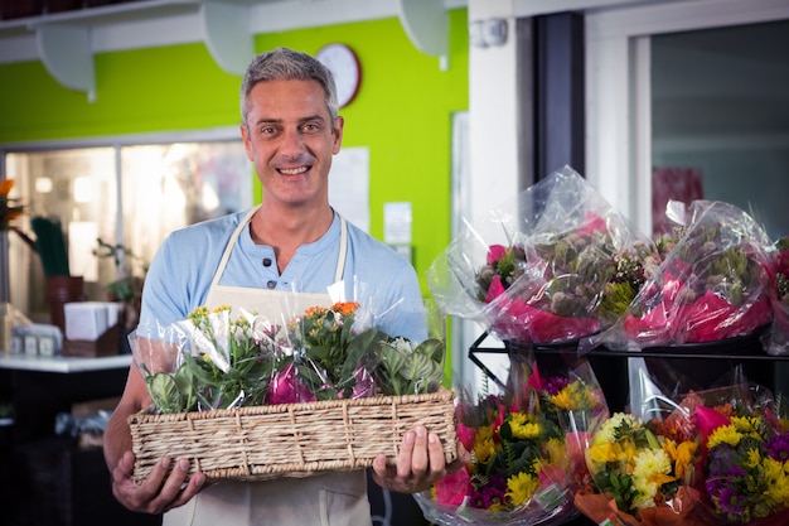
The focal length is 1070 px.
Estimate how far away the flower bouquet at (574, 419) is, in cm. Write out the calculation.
Endpoints: (540, 355), (587, 482)
Physical size ≈ 27.9 cm
Size in the image = sqrt((587 - 540)^2 + (482 - 355)^2) = 135 px
Depth = focal length * physical size / size in the image = 1070 * 27.9 / 135 = 221.1 cm
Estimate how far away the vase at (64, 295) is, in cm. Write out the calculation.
Endpoints: (63, 275), (63, 332)
Physical size ≈ 25.5 cm
Size in the image = 332 - 275 = 57 px
Depth = focal length * physical size / size in the image = 1070 * 25.5 / 57 = 478.7 cm
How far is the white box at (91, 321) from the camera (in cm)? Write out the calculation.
Endpoints: (64, 321), (118, 321)
Physical size ≈ 23.2 cm
Size in the image = 118 - 64 = 54 px
Depth = focal length * physical size / size in the image = 1070 * 23.2 / 54 = 459.7 cm
